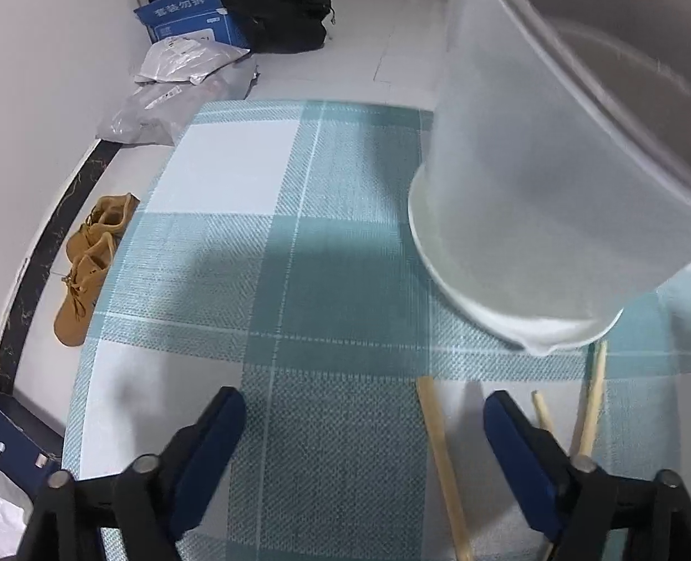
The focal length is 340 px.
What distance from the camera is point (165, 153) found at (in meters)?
0.799

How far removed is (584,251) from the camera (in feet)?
0.244

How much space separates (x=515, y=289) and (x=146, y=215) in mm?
181

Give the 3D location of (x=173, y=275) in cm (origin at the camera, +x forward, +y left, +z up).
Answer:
(14.7, 8.1, 0.3)

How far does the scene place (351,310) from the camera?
0.460 ft

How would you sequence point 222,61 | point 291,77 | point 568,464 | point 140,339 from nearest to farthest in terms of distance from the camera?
1. point 568,464
2. point 140,339
3. point 222,61
4. point 291,77

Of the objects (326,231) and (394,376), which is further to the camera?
(326,231)

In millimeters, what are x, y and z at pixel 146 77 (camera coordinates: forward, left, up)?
(787, 617, 636)

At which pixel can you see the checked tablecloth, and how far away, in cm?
[279, 288], 14.5 cm

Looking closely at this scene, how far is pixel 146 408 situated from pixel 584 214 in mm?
165

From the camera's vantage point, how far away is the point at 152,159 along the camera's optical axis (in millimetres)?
795

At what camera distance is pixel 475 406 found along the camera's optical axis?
121 millimetres

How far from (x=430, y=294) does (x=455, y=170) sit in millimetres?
62

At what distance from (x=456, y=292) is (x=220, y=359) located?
9.7 cm

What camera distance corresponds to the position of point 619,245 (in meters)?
0.065

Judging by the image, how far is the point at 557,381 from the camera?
4.88 inches

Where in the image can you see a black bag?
(263,0)

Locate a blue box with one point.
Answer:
[191, 19]

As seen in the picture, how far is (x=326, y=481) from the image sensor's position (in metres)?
0.109

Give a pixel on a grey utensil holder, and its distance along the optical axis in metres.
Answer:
(573, 161), 0.057 metres

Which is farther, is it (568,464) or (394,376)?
(394,376)
